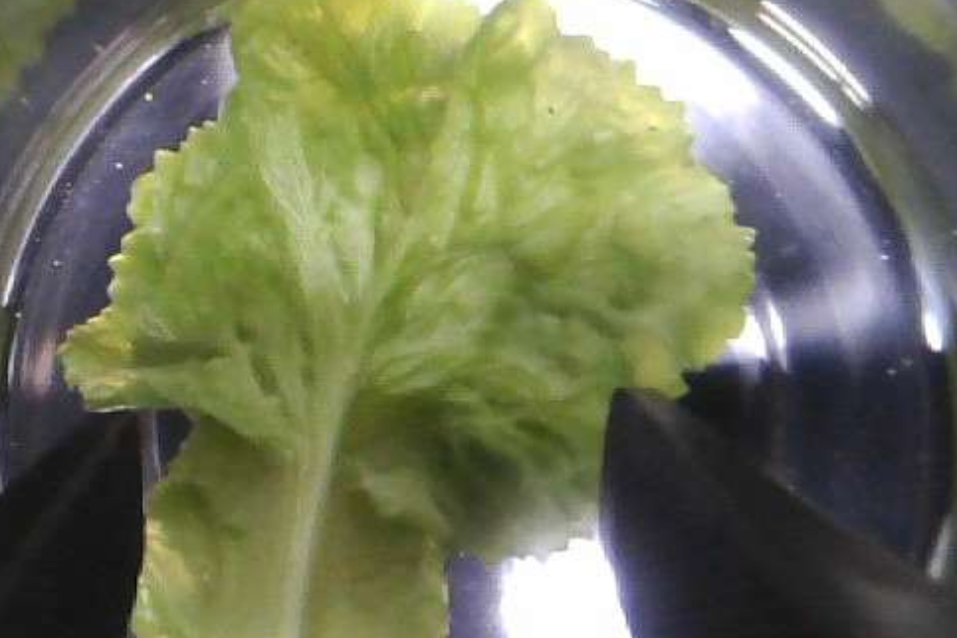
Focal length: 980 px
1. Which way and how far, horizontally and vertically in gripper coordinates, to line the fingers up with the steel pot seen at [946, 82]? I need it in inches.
It's 3.2 in right and 1.5 in up in the gripper's frame.
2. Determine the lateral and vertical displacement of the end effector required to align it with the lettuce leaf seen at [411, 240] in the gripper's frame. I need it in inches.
You'd move 0.2 in right and 0.8 in up.
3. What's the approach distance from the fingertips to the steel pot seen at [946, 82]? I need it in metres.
0.032 m ahead.
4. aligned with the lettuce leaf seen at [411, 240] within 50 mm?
yes
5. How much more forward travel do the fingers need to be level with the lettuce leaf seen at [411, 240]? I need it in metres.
It's 0.019 m.
